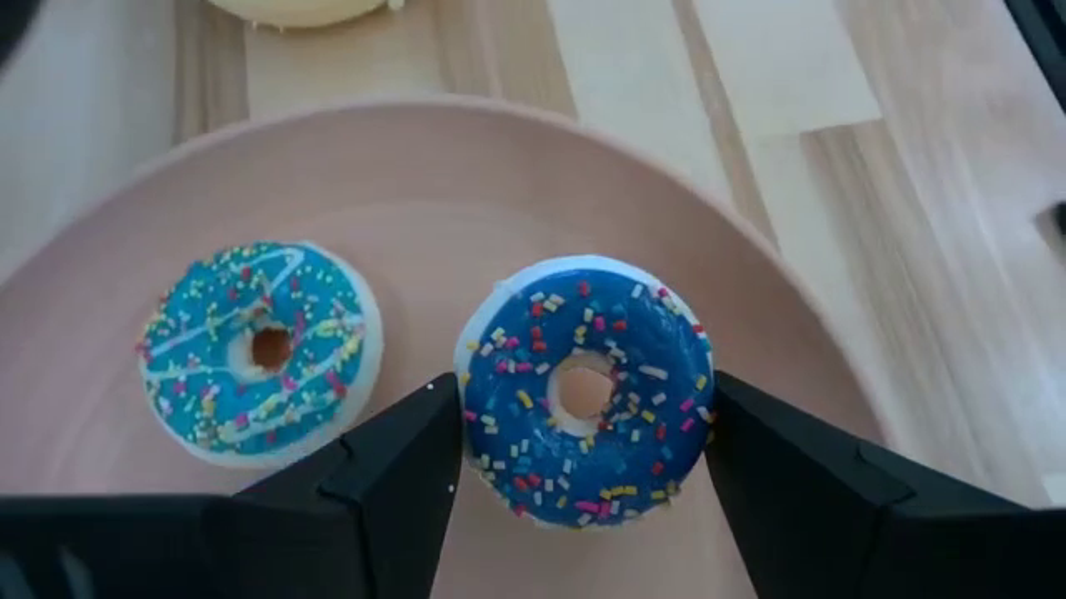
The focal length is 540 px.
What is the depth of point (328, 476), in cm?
6.4
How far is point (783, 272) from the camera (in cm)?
10.1
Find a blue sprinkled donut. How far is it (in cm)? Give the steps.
Location: (583, 313)
Edges: (583, 257), (583, 526)
Apparent size = 526 - 257 = 269 px
Actual size ≈ 4.3 cm
Distance = focal length · actual size / apparent size = 540 · 4.3 / 269 = 8.6 cm
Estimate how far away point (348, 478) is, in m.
0.064
